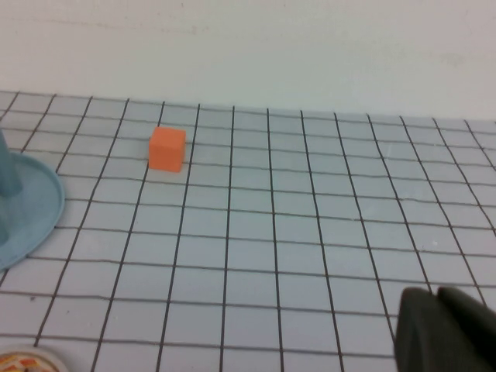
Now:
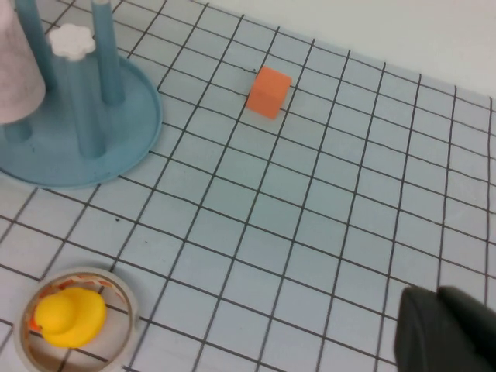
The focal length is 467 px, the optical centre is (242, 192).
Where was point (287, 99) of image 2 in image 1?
[188, 153]
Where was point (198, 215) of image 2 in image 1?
[121, 271]
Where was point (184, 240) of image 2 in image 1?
[111, 299]
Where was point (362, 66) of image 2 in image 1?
[248, 115]
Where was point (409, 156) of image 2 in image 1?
[313, 173]
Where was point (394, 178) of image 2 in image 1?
[305, 193]
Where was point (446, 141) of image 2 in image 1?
[341, 154]
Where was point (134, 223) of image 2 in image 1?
[52, 297]
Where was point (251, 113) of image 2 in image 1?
[155, 172]
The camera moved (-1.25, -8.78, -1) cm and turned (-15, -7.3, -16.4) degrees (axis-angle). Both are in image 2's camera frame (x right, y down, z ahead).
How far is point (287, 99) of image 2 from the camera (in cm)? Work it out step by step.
Match in image 1: (188, 153)
Lens distortion: small
Corrected for the turn = (188, 153) rotated by (15, 7.3, 16.4) degrees = (278, 20)
Shift in y = 20 - 99 = -79 px
Pixels from centre = 20 - 192 = -172 px
Depth = (focal length * move down - pixels from centre * move ahead) / shift = (467 * (-8.78) - (-172) * (-1)) / (-79) = (-4100.26 - 172) / (-79) = -4272.26 / (-79) = 54.1 cm
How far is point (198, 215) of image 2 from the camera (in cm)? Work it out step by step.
Match in image 1: (121, 271)
Lens distortion: small
Corrected for the turn = (121, 271) rotated by (15, 7.3, 16.4) degrees = (183, 121)
Shift in y = 121 - 215 = -94 px
Pixels from centre = 121 - 192 = -71 px
Depth = (focal length * move down - pixels from centre * move ahead) / shift = (467 * (-8.78) - (-71) * (-1)) / (-94) = (-4100.26 - 71) / (-94) = -4171.26 / (-94) = 44.4 cm
